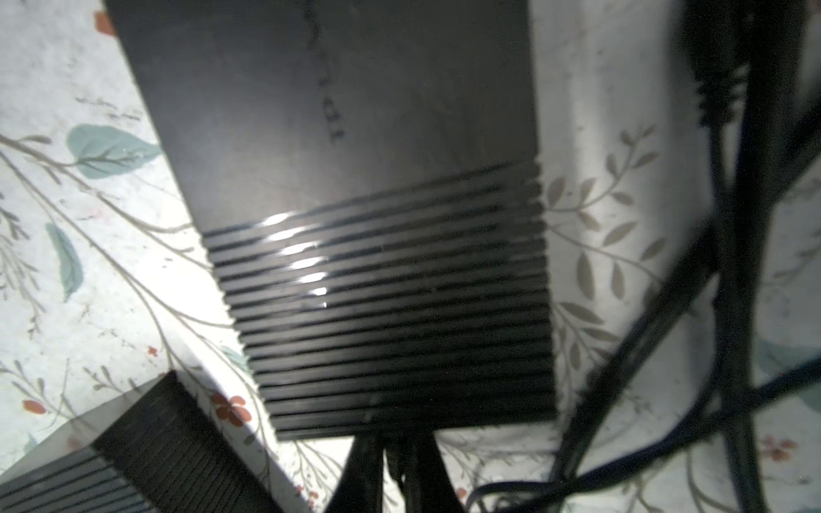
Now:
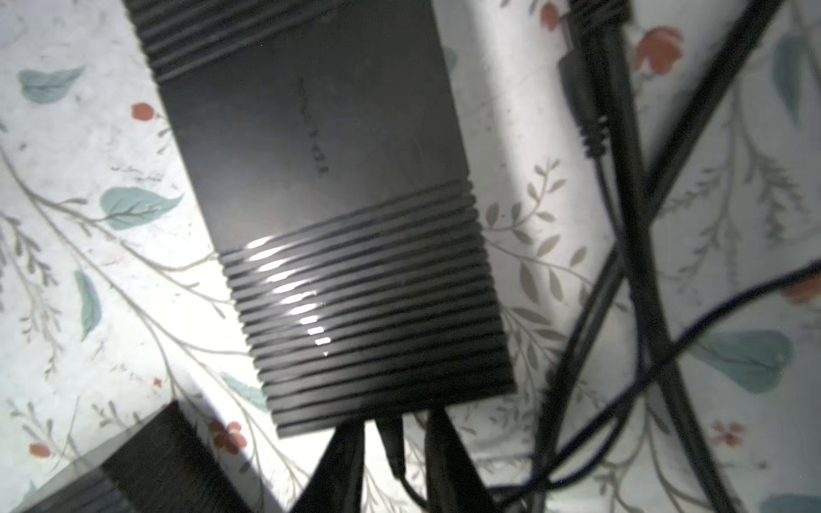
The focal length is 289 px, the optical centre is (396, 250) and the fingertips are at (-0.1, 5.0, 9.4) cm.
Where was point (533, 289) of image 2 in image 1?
[590, 283]
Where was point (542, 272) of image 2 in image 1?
[605, 264]
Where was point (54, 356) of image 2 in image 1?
[36, 316]
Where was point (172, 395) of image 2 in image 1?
[169, 365]
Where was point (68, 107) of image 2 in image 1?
[12, 11]
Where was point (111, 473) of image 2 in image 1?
[103, 452]
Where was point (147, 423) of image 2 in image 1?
[144, 393]
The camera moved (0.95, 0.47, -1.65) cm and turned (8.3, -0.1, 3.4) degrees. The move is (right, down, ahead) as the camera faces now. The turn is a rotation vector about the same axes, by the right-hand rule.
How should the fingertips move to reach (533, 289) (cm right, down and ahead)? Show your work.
In image 1: (590, 283)
Lens distortion: small
Corrected for the turn = (590, 283) rotated by (-8.3, 0.1, -3.4) degrees = (598, 314)
Parallax in x = 598 - 533 = 65 px
Pixels from centre = 598 - 396 = 202 px
Depth = (focal length * move right - pixels from centre * move ahead) / parallax = (289 * 0.95 - 202 * (-1.65)) / 65 = (274.55 - (-333.3)) / 65 = 607.85 / 65 = 9.4 cm
Right of the camera = (x - centre x) * depth / focal length = (533 - 396) * 9.4 / 289 = 4.5 cm
Down from the camera = (y - centre y) * depth / focal length = (289 - 250) * 9.4 / 289 = 1.3 cm
From the fingertips = (right, down, depth) - fingertips = (4.5, 1.3, 9.4) - (-0.1, 5.0, 9.4) = (4.6, -3.7, 0.0) cm
Between the fingers? no
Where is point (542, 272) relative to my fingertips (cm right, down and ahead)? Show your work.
In image 1: (605, 264)
Lens distortion: small
Corrected for the turn = (605, 264) rotated by (-8.3, 0.1, -3.4) degrees = (611, 294)
Parallax in x = 611 - 542 = 69 px
Pixels from centre = 611 - 396 = 215 px
Depth = (focal length * move right - pixels from centre * move ahead) / parallax = (289 * 0.95 - 215 * (-1.65)) / 69 = (274.55 - (-354.75)) / 69 = 629.3 / 69 = 9.1 cm
Right of the camera = (x - centre x) * depth / focal length = (542 - 396) * 9.1 / 289 = 4.6 cm
Down from the camera = (y - centre y) * depth / focal length = (272 - 250) * 9.1 / 289 = 0.7 cm
From the fingertips = (right, down, depth) - fingertips = (4.6, 0.7, 9.1) - (-0.1, 5.0, 9.4) = (4.7, -4.3, -0.3) cm
Between the fingers? no
